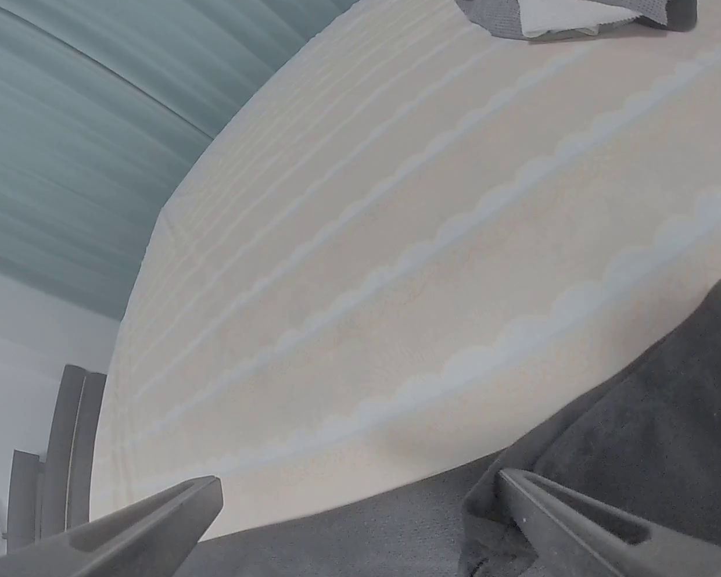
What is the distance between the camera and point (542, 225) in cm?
14.3

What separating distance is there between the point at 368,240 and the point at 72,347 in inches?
101.13

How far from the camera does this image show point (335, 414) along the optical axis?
0.17 m

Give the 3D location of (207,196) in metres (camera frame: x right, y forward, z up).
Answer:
(-0.343, 0.630, 0.216)

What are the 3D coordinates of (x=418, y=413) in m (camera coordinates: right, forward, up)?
(0.029, 0.139, -0.061)

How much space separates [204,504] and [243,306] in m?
0.24

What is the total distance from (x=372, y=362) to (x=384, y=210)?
0.11 metres

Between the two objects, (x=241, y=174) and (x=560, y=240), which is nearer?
(x=560, y=240)

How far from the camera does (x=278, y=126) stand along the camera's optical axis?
1.648ft

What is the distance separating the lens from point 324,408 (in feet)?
0.57

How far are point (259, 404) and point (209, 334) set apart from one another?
14.6 cm

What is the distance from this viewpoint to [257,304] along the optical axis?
275mm

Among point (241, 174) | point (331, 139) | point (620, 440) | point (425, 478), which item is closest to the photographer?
point (620, 440)

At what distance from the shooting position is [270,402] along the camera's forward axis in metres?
0.21

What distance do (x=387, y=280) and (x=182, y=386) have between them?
290mm

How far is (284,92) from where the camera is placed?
628 millimetres

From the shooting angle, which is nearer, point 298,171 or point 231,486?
point 231,486

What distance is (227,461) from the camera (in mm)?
210

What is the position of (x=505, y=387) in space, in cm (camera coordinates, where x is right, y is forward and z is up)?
(6.4, 12.1, -4.2)

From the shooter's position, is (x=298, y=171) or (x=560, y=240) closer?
(x=560, y=240)

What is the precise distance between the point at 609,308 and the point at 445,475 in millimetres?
101

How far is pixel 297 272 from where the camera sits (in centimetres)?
25.6

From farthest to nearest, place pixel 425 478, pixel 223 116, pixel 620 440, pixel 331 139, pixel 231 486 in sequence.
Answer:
pixel 223 116 > pixel 331 139 > pixel 231 486 > pixel 425 478 > pixel 620 440
